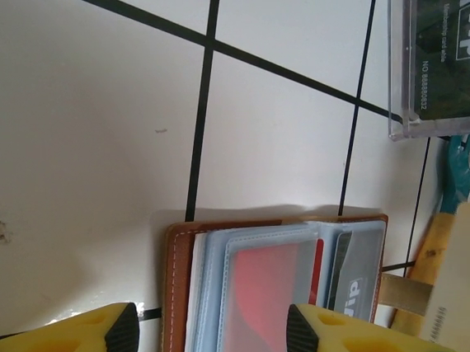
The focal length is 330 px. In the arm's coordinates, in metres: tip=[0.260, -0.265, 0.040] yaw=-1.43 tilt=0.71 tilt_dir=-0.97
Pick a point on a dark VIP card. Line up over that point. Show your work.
Dark VIP card: at (443, 73)
Where the gripper would land: (167, 287)
Gap right in the picture ≈ 0.170 m
Gap up in the picture ≈ 0.089 m
Picture right, in the arm's axes = (cos(yaw), sin(yaw)) = (cos(-1.43), sin(-1.43)) = (0.140, -0.990)
Picture up, in the arm's axes = (-sin(yaw), cos(yaw)) = (0.990, 0.140)
Move = gap right · picture right + gap up · picture up = 0.170 · (0.140, -0.990) + 0.089 · (0.990, 0.140) = (0.112, -0.156) m
Goal = tip + move = (0.260, -0.265) + (0.112, -0.156) = (0.372, -0.421) m
Length of the move = √(0.112² + (-0.156)²) = 0.192 m
Lined up to begin with (within 0.02 m)? 0.192 ≥ 0.02, so no
